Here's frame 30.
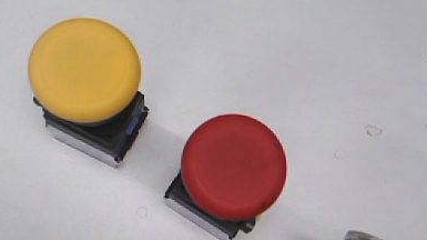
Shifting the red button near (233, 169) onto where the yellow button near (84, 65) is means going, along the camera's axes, 5 cm to the left, 4 cm up and 0 cm back.
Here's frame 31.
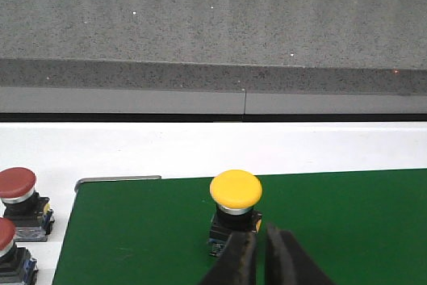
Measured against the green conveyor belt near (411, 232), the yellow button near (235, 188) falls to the left in the image.
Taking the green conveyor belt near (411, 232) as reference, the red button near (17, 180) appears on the left side in the photo.
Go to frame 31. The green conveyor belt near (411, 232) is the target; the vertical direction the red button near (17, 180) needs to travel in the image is down.
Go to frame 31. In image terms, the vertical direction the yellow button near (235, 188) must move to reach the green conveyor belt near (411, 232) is down.
